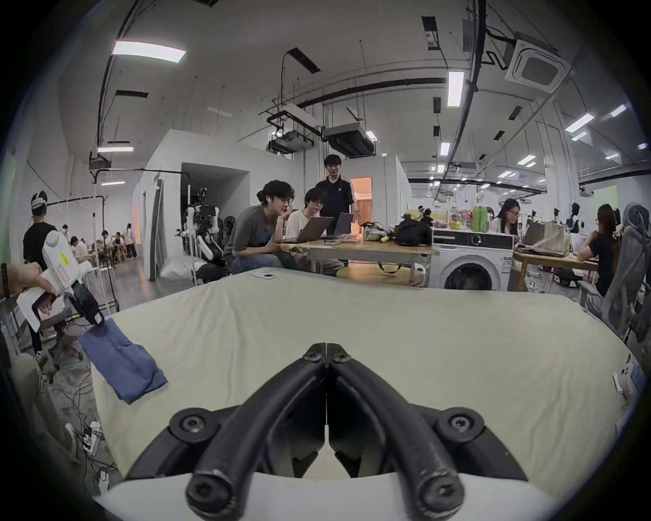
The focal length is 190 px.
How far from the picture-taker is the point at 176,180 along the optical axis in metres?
2.85

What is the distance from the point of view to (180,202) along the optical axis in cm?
312.1

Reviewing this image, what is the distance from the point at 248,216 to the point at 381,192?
17.380ft

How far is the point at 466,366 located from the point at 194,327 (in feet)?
2.41

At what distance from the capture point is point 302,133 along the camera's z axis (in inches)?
206.35

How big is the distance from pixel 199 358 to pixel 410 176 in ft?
26.93

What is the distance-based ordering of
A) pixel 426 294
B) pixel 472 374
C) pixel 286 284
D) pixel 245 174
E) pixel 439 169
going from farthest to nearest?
1. pixel 439 169
2. pixel 245 174
3. pixel 286 284
4. pixel 426 294
5. pixel 472 374

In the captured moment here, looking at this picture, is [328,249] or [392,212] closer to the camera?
[328,249]

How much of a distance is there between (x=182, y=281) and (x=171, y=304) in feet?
8.86

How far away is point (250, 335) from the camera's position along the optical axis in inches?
18.91

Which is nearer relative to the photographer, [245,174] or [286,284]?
[286,284]

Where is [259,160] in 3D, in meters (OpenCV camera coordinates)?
(-1.852, -2.809, 4.726)

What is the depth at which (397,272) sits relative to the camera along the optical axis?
163.2cm

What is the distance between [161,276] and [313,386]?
369.8 centimetres

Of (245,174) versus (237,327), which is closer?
(237,327)

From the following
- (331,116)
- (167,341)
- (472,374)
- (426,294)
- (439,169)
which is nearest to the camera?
(472,374)

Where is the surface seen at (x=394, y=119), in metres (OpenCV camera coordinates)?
(2.591, -5.297, 5.677)

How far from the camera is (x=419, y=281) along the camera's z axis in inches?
49.32

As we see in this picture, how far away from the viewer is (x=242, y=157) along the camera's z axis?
427.9cm

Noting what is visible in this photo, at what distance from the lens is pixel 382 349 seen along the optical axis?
0.43m

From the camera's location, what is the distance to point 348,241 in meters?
1.26

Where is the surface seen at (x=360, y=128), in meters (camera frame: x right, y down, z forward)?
(0.969, -3.623, 4.411)

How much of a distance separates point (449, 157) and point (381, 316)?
26.553 ft
